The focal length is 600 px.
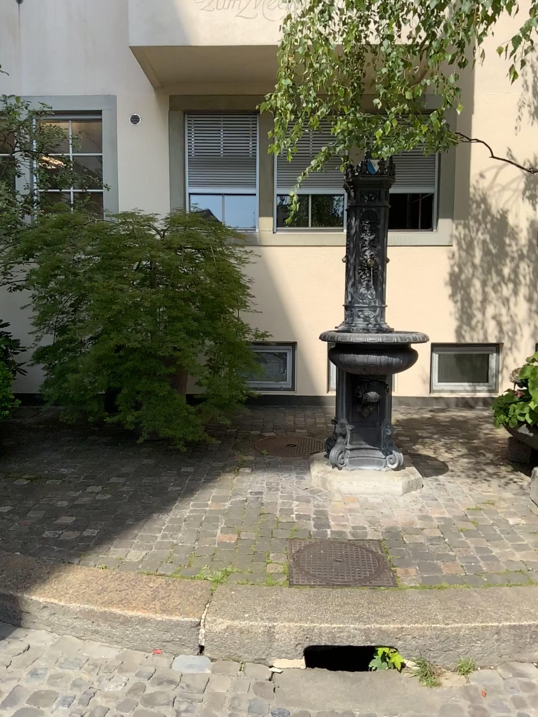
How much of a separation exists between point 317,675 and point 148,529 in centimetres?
126

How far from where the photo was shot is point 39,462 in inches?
171

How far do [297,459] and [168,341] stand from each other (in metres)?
1.31

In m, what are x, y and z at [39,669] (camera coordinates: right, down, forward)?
(-0.88, 1.19, 2.28)

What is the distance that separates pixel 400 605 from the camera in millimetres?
2496

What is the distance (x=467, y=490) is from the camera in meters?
3.83

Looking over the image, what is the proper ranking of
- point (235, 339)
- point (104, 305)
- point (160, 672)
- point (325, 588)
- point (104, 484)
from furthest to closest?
point (235, 339), point (104, 305), point (104, 484), point (325, 588), point (160, 672)

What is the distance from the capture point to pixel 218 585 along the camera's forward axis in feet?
8.77

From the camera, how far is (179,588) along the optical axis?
263 cm

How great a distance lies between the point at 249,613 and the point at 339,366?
62.3 inches

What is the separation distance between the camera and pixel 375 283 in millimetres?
3941

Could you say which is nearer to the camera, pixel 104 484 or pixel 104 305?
pixel 104 484

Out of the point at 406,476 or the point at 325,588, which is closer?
the point at 325,588

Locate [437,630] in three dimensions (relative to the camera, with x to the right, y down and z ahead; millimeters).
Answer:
(680, 1115, 2432)

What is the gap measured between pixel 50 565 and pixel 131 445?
6.69 ft

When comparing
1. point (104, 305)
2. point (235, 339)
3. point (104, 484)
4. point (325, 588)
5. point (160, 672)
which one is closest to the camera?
point (160, 672)

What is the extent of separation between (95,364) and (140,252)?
880mm

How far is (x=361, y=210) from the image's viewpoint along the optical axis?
12.7 feet

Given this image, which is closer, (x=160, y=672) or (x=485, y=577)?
(x=160, y=672)

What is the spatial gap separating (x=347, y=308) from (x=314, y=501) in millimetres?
1265

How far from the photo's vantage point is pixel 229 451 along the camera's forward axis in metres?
4.73

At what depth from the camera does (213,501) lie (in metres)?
3.64

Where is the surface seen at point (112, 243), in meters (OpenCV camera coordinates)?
(-1.15, -0.82, 4.36)
